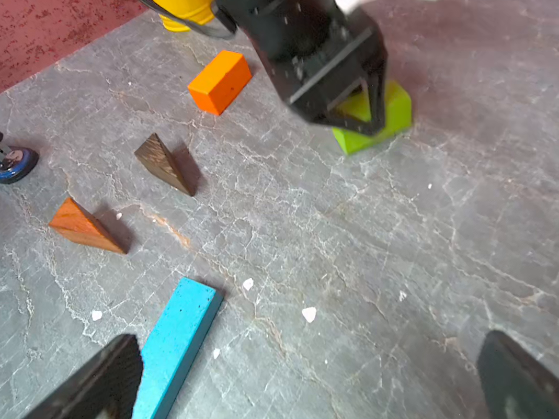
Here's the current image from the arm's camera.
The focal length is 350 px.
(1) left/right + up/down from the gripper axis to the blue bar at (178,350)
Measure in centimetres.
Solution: To center the blue bar at (178,350) on the tool axis, the gripper moves 7.8 cm to the left and 10.7 cm down.
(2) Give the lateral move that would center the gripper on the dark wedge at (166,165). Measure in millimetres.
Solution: It's 117 mm to the left.
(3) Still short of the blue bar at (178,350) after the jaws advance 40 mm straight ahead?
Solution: Yes
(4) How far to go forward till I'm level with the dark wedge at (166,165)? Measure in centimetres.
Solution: Around 19.6 cm forward.
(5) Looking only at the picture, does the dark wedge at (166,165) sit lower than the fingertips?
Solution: No.
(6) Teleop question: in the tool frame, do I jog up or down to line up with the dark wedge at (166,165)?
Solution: In the tool frame, the vertical direction toward the dark wedge at (166,165) is down.
